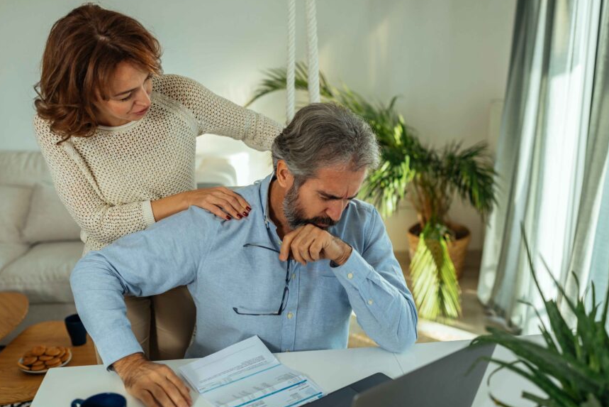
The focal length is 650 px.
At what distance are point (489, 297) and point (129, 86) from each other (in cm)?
249

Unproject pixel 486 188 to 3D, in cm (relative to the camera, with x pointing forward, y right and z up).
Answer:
(329, 93, 8)

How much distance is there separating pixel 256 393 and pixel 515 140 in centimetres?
240

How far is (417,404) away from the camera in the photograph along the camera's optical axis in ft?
3.40

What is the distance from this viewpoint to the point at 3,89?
3.84 meters

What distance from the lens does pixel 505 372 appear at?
1393 mm

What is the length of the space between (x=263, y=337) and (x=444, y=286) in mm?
1995

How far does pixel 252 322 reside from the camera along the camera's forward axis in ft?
5.05

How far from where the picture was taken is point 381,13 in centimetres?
388

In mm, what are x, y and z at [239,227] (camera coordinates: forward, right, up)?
(1577, -159, -59)

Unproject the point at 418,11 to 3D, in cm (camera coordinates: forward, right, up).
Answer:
(387, 68, 115)

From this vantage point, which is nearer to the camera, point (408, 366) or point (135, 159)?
point (408, 366)

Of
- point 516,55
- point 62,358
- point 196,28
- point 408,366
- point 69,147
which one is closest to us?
point 408,366

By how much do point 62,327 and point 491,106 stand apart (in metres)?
2.65

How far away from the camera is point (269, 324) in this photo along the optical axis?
1.54 metres

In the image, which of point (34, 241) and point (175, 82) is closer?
point (175, 82)

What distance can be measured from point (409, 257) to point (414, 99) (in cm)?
101

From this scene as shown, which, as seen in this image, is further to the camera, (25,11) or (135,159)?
(25,11)

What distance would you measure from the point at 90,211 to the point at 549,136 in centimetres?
199

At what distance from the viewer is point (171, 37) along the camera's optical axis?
386 cm

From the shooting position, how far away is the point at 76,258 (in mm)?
3180

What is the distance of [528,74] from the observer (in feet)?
10.0

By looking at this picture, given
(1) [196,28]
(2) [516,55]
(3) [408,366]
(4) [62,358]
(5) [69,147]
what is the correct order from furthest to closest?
(1) [196,28]
(2) [516,55]
(4) [62,358]
(5) [69,147]
(3) [408,366]
